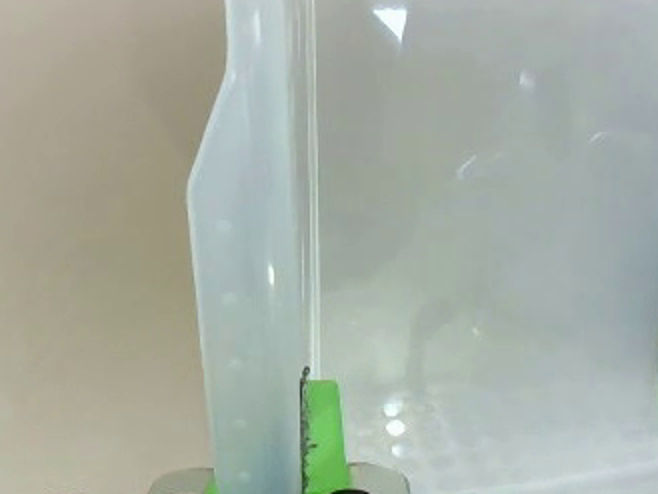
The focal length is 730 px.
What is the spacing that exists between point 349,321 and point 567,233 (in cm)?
7.2

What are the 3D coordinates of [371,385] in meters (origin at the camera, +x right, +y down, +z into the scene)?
(0.014, 0.045, 0.232)

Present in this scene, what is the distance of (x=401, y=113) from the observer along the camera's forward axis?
0.637 feet

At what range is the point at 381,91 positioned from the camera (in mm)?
192

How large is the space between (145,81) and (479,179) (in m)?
0.11

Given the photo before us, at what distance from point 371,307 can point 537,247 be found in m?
0.05

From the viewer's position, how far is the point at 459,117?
0.20 meters

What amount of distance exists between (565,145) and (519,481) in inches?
4.94

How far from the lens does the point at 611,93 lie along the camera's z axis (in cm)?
19.2

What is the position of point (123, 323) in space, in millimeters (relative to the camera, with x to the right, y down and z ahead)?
(-75, 28, 256)

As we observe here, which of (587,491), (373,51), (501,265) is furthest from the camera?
(587,491)

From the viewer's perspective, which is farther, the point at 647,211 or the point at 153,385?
the point at 153,385

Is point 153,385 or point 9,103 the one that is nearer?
point 9,103

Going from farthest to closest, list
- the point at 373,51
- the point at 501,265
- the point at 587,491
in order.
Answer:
the point at 587,491 → the point at 501,265 → the point at 373,51

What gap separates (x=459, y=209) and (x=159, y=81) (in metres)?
0.10

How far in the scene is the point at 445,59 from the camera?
0.19 meters

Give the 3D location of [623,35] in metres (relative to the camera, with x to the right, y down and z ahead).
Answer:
(0.082, -0.058, 0.184)

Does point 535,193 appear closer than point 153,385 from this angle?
Yes

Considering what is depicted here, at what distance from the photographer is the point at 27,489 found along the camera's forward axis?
30.5cm

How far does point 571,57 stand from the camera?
188 millimetres

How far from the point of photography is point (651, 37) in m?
0.18

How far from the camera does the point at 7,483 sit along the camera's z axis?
30.5cm

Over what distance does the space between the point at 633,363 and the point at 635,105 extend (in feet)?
0.29
